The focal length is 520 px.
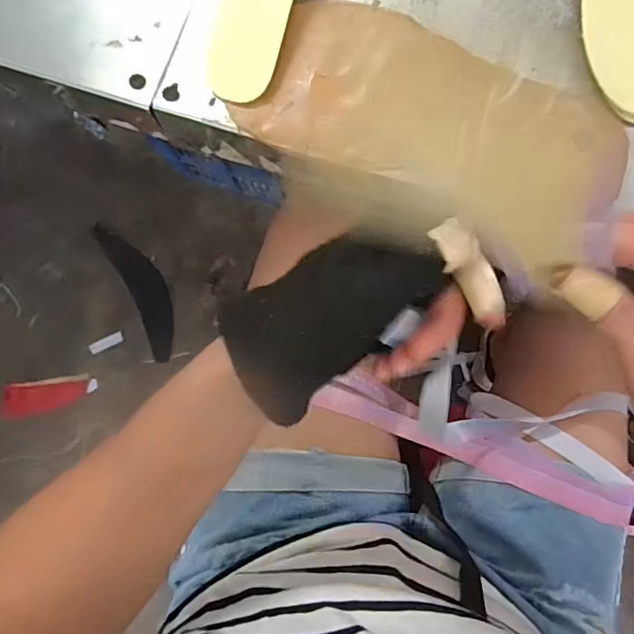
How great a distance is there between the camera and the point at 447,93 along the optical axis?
328mm

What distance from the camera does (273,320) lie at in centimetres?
22.0

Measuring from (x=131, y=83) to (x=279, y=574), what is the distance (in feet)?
1.082

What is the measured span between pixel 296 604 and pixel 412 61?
1.112 ft

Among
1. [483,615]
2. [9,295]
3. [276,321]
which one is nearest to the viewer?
[276,321]

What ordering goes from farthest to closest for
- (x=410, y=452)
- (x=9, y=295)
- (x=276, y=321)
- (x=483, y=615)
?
(x=9, y=295), (x=410, y=452), (x=483, y=615), (x=276, y=321)

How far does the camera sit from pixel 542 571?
0.358 m

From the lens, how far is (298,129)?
33.7 centimetres

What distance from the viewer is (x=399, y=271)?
0.208 meters

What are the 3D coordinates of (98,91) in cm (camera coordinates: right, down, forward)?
(-13.2, -14.0, 36.1)

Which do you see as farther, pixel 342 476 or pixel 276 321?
pixel 342 476

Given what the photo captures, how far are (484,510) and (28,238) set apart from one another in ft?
3.296

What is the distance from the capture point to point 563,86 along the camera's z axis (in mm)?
316

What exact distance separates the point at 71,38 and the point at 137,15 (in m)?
0.043

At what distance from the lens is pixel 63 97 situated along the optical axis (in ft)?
1.234

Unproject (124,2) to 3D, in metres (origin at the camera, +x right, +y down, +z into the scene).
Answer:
(-0.117, -0.199, 0.366)

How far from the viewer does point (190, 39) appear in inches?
14.11

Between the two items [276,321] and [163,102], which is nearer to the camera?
[276,321]

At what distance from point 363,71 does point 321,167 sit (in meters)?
0.067

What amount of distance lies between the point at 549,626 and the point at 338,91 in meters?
0.391

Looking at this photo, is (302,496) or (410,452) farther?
(410,452)

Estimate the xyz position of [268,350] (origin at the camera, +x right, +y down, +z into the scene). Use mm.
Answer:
(-18, 14, 223)

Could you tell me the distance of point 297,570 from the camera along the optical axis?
13.58 inches
